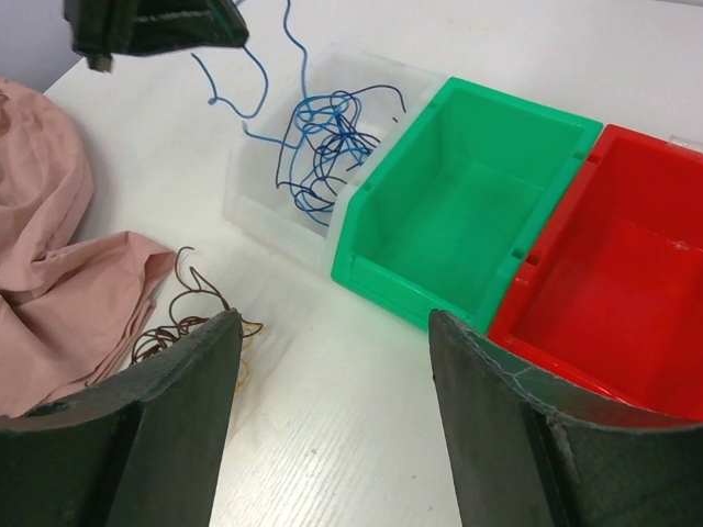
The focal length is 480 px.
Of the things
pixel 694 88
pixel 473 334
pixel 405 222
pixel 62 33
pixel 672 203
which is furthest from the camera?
pixel 62 33

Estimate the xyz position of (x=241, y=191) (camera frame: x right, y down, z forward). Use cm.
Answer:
(-9.3, -6.0, 39.6)

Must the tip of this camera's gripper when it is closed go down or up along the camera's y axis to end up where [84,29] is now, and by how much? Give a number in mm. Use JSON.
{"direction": "up", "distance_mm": 122}

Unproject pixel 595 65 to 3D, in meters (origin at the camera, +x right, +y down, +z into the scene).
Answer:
(0.236, -0.192, 0.465)

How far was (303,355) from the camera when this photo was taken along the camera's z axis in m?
0.364

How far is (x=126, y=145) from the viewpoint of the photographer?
1.718 feet

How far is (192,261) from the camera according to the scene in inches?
16.78

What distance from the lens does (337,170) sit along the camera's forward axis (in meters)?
0.441

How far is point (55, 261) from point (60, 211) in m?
0.056

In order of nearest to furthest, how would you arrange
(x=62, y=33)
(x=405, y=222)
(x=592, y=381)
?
(x=592, y=381)
(x=405, y=222)
(x=62, y=33)

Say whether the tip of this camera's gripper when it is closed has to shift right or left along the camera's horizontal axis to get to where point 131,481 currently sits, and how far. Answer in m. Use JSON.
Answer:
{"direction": "left", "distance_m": 0.027}

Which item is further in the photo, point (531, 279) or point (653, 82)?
point (653, 82)

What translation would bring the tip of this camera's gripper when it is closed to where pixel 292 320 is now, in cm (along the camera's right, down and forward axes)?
(-4.1, 2.8, 23.2)

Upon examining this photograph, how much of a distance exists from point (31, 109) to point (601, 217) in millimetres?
603

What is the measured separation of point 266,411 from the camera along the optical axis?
1.138 ft

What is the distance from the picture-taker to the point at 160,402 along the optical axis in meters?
0.082

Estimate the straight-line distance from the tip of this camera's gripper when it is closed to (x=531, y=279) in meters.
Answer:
0.173

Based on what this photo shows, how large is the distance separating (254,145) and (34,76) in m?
0.449

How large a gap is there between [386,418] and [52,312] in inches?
12.03

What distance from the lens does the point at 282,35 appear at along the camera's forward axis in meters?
0.578

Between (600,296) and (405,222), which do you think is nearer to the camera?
(600,296)

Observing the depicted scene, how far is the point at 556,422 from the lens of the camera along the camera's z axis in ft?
0.215

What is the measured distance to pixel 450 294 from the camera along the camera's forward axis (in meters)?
0.368

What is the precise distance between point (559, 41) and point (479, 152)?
0.187 m

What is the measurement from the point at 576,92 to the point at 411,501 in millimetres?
388

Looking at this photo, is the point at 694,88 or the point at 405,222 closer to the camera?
the point at 405,222

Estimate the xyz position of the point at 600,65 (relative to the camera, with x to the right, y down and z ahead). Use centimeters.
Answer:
(24.0, -19.2, 46.4)
